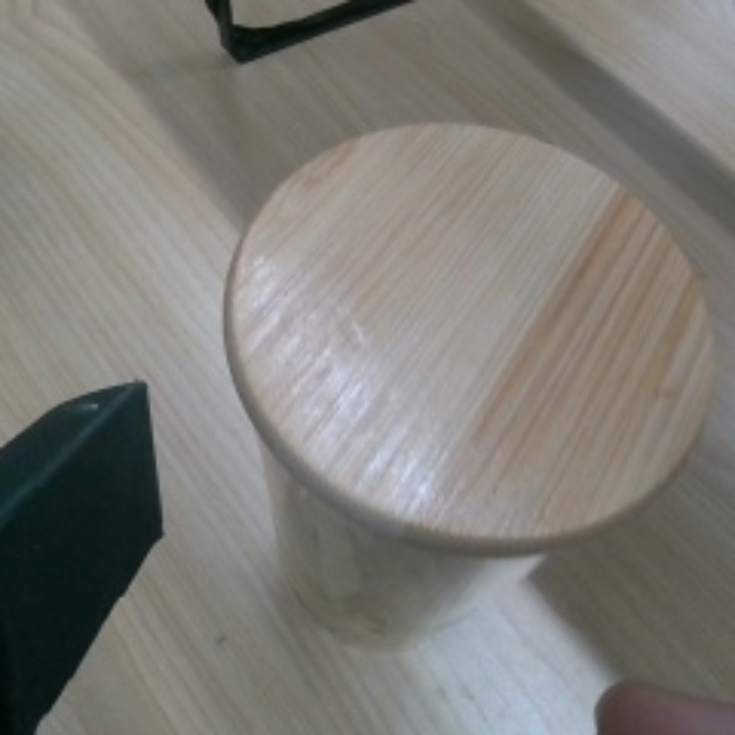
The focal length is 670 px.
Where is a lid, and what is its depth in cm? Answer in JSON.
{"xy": [467, 323], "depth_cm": 10.0}
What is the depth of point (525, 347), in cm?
9.9
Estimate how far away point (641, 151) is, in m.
0.338
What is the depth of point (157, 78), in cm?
32.9
